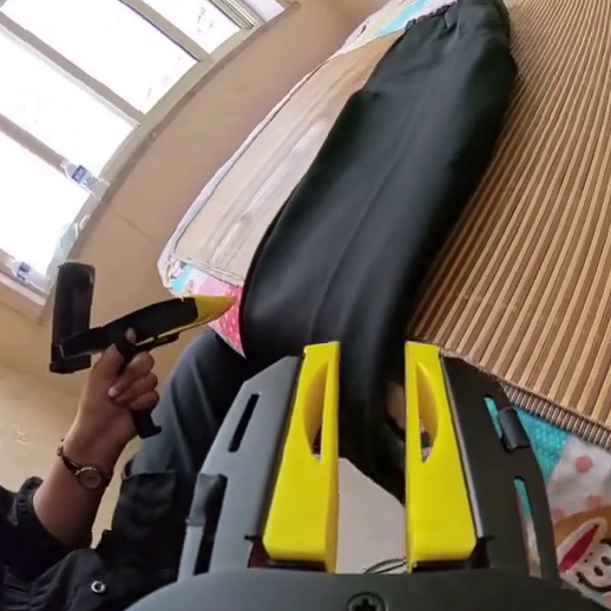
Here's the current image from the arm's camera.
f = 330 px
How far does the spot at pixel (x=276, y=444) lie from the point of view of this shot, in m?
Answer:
~0.078 metres
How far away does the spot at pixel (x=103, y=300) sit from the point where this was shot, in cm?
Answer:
~126.5 centimetres
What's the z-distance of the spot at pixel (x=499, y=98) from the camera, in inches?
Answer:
~9.2 inches
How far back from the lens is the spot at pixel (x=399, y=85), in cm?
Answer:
~37.6 centimetres
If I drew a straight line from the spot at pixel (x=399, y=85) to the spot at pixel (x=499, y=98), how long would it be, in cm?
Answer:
~18.1 centimetres
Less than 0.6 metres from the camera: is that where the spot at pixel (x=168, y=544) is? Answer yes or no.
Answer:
Yes
